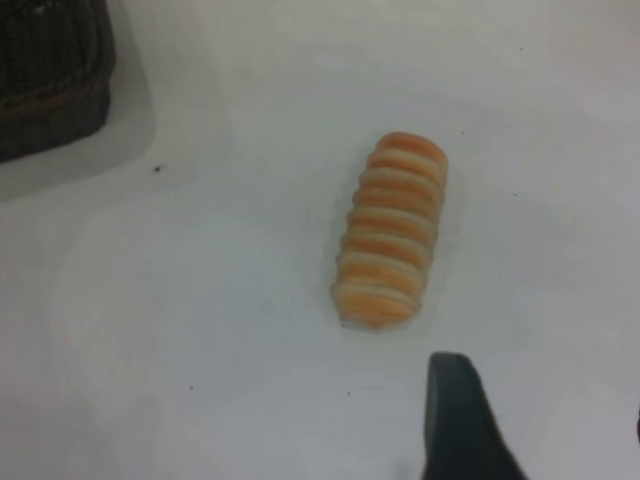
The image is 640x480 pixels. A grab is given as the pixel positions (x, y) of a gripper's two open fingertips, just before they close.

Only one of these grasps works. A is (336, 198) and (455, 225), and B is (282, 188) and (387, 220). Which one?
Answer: A

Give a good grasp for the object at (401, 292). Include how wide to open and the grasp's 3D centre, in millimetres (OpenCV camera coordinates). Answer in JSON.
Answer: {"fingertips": [[333, 220], [448, 247]], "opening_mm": 85, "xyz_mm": [54, -8, 436]}

